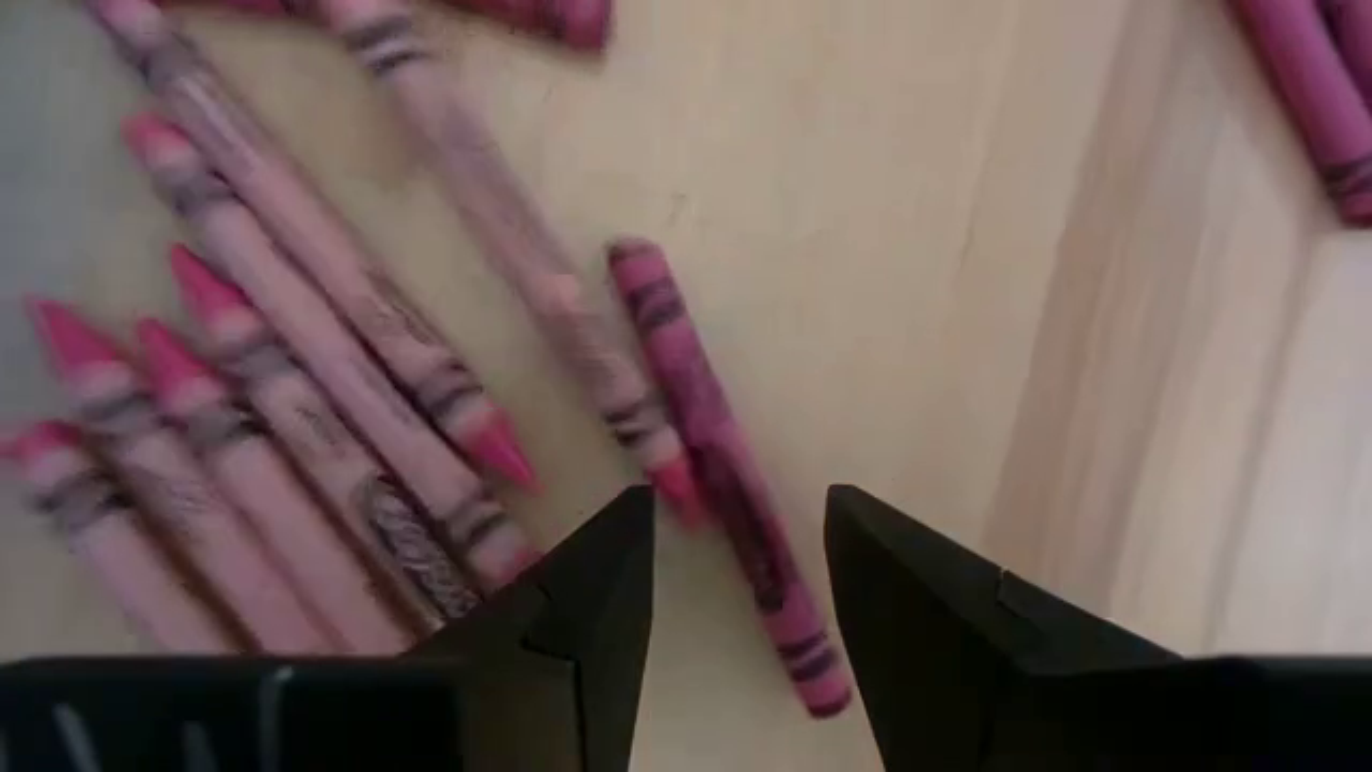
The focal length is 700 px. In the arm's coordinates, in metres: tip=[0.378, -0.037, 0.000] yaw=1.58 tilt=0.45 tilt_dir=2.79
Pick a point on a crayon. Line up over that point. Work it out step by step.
Crayon: pixel (712, 432)
Where the gripper would land: (739, 506)
Gap right in the image: about -0.005 m
Gap up in the image: about 0.012 m
Image right, in the arm's axes = (cos(yaw), sin(yaw)) = (cos(1.58), sin(1.58)) = (-0.009, 1.000)
Image up, in the arm's axes = (-sin(yaw), cos(yaw)) = (-1.000, -0.009)
Move = gap right * image right + gap up * image up = -0.005 * (-0.009, 1.000) + 0.012 * (-1.000, -0.009) = (-0.012, -0.005) m
Target = tip + move = (0.378, -0.037) + (-0.012, -0.005) = (0.366, -0.042) m
Length of the move = sqrt((-0.012)^2 + (-0.005)^2) = 0.013 m
Lined up to begin with (within 0.02 m)? 0.013 < 0.02, so yes
